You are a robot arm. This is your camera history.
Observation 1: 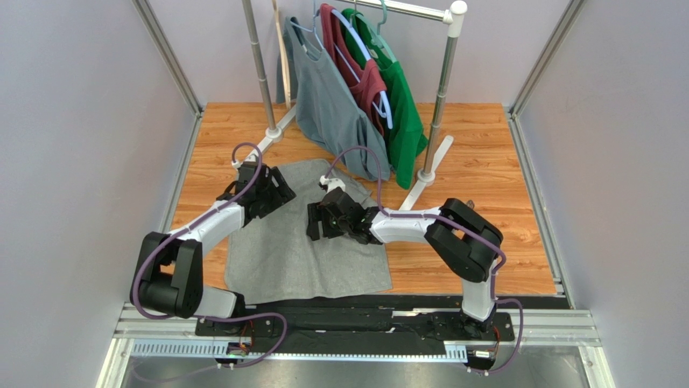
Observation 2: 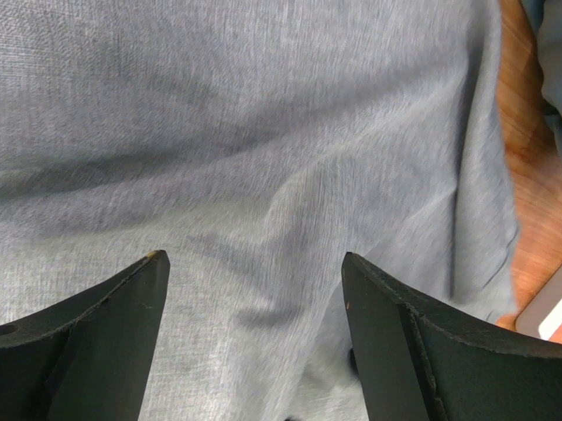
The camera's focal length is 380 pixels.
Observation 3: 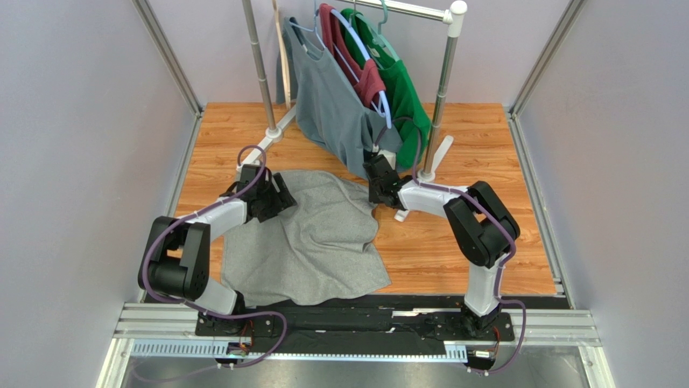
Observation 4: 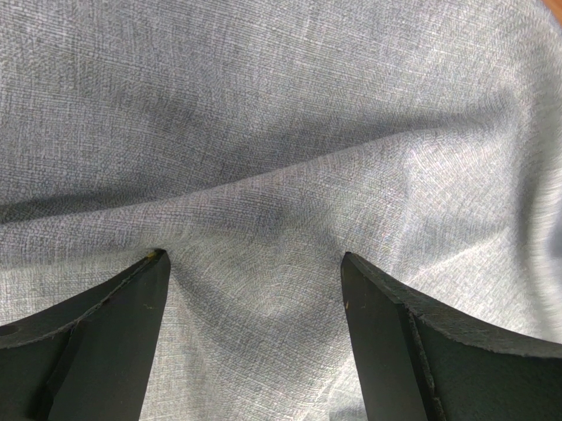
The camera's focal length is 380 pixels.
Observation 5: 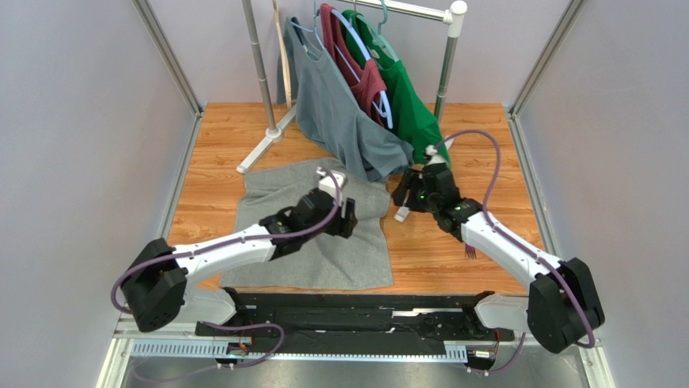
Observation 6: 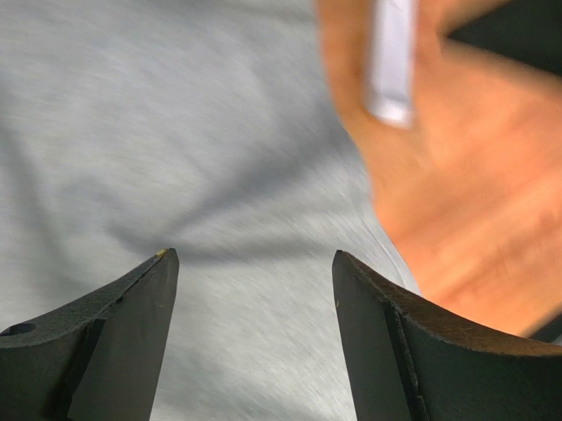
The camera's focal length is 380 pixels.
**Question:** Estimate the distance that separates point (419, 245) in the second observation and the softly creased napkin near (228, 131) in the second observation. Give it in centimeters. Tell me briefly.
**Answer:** Roughly 16.6 cm.

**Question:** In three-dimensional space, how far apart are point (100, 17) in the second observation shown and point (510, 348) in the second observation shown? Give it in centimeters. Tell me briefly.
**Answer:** They're about 16.8 cm apart.

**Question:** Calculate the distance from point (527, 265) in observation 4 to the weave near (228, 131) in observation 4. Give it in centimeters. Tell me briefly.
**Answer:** Around 21.8 cm.

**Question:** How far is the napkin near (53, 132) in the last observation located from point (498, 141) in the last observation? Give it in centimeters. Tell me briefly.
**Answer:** About 35.1 cm, straight-line.

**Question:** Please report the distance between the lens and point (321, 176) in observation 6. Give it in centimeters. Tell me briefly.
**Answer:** Around 28.6 cm.

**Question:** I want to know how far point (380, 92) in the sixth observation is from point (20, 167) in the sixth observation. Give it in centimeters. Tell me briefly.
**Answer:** roughly 24.9 cm

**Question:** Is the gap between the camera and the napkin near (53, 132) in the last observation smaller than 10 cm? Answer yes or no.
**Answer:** No.

